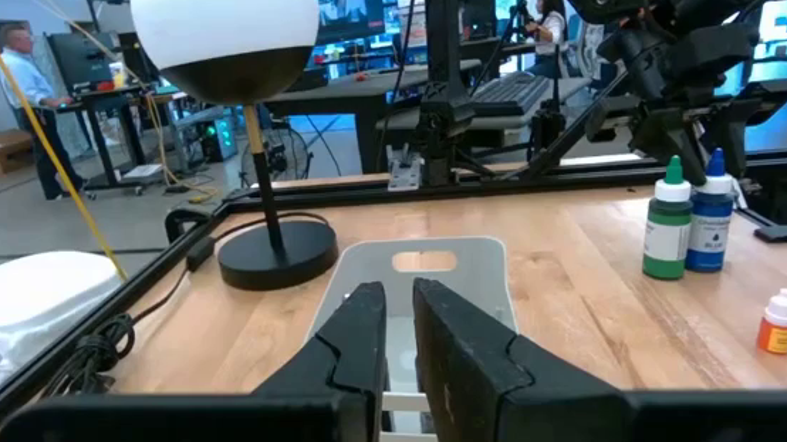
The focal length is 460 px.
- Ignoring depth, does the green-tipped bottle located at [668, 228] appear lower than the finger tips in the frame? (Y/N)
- N.
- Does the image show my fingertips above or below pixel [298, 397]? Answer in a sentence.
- In the image, the fingertips are above pixel [298, 397].
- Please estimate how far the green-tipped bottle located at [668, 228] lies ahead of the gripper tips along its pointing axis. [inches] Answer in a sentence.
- The green-tipped bottle located at [668, 228] is 11.9 inches ahead.
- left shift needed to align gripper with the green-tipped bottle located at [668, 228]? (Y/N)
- N
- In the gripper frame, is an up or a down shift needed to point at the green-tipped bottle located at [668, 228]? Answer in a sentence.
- For pointing at the green-tipped bottle located at [668, 228], the required vertical shift in the end effector's frame is down.
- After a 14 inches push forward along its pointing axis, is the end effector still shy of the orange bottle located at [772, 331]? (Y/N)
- N
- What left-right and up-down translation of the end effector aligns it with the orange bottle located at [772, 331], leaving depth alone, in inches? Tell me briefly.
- 11.8 inches right and 5.7 inches down.
